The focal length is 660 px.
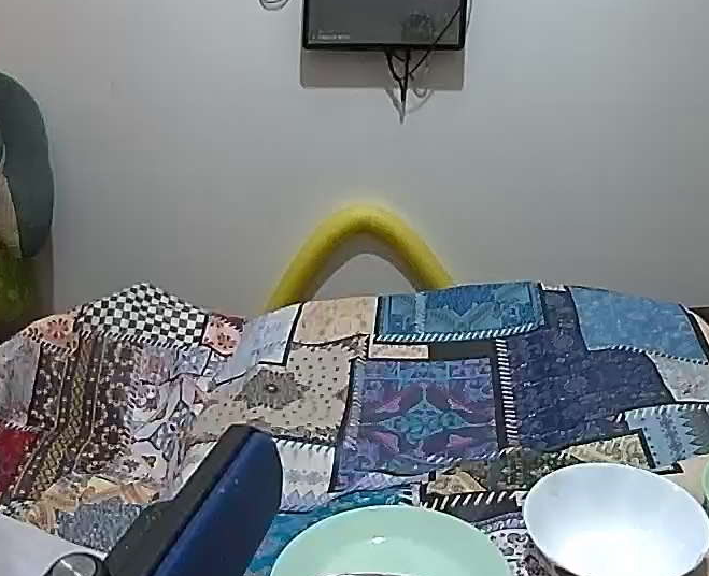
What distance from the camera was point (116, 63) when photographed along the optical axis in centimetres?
163.0

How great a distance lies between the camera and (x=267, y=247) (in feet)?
5.818

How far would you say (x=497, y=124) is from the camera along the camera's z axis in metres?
1.632

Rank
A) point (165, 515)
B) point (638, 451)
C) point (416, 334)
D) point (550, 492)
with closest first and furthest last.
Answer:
point (165, 515) < point (550, 492) < point (638, 451) < point (416, 334)

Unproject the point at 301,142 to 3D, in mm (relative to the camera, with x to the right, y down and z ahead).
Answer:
(-145, -367, 1678)

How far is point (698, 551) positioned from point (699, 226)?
152.7cm

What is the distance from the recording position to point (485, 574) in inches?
18.68

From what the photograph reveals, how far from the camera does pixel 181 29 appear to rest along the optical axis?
159.5 cm

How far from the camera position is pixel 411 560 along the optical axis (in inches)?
19.88

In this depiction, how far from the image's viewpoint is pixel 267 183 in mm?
1716

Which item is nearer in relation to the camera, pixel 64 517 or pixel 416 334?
pixel 64 517

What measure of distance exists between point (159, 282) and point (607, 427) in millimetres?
1399

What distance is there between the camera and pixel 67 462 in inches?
36.12

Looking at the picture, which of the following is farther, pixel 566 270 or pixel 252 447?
pixel 566 270

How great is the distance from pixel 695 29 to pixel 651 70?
0.177 meters

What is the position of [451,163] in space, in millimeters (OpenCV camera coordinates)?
(245, -320, 1673)

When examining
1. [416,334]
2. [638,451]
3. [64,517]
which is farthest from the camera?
[416,334]

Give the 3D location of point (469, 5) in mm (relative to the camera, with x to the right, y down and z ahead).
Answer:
(260, -704, 1532)

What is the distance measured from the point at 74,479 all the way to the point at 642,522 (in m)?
0.750

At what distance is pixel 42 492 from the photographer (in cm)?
85.2

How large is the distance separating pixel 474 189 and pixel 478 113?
20.0cm

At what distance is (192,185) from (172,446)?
932mm

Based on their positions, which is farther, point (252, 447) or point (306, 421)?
point (306, 421)
